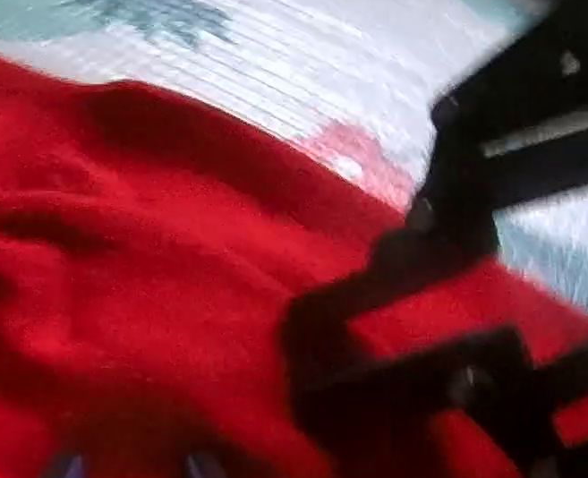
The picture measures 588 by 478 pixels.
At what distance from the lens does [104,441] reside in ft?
0.500

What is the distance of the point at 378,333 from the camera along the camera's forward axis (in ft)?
0.607

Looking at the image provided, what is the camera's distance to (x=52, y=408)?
15.3cm

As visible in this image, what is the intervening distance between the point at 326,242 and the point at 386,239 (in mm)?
48

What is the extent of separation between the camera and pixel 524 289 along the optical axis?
217 mm

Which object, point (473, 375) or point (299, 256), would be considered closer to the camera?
point (473, 375)

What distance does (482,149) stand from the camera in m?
0.152

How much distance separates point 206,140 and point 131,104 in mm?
29

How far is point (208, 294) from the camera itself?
17.8 cm

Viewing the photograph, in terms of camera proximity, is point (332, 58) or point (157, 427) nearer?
point (157, 427)

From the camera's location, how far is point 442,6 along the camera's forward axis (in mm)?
382

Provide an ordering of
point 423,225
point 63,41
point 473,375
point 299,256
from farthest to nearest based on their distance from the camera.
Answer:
point 63,41 > point 299,256 > point 423,225 > point 473,375

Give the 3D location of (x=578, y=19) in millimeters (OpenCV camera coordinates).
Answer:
(68, -51, 137)

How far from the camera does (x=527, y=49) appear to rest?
5.78 inches

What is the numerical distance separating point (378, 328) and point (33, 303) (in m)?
0.096

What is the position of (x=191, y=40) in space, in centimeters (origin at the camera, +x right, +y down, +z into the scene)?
(-4.6, -9.5, 30.5)

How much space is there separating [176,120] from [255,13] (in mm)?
138

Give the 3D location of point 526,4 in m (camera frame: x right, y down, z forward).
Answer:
(0.166, -0.161, 0.418)

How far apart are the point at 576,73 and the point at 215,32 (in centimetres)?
21.2

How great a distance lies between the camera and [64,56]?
0.920 ft

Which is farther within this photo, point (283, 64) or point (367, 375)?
point (283, 64)

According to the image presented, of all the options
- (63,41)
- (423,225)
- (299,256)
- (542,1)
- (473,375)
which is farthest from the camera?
(542,1)

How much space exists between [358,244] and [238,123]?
5.6 centimetres
